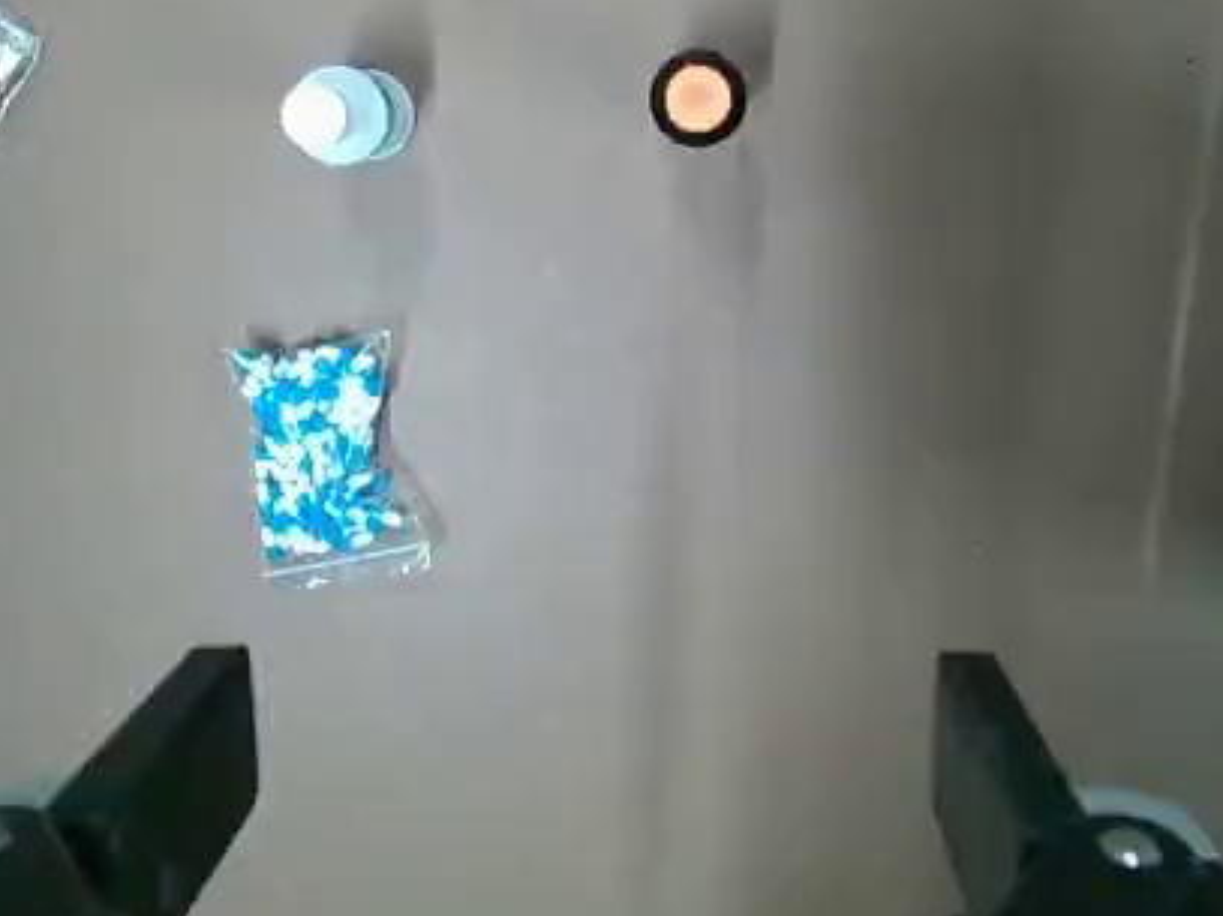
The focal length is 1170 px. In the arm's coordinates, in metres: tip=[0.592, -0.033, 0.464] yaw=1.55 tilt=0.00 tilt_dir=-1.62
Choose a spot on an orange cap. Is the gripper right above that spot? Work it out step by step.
Orange cap: pixel (695, 100)
Spot straight below the gripper: (663, 277)
Error right in the image ≈ 0.016 m
Error up in the image ≈ 0.089 m
Image right, in the arm's axes = (cos(yaw), sin(yaw)) = (cos(1.55), sin(1.55)) = (0.021, 1.000)
Image up, in the arm's axes = (-sin(yaw), cos(yaw)) = (-1.000, 0.021)
Move = error right * image right + error up * image up = 0.016 * (0.021, 1.000) + 0.089 * (-1.000, 0.021) = (-0.089, 0.018) m
Target = tip + move = (0.592, -0.033) + (-0.089, 0.018) = (0.503, -0.015) m
Length of the move = sqrt((-0.089)^2 + 0.018^2) = 0.091 m
Lined up (within 0.02 m)? 0.091 >= 0.02, so no
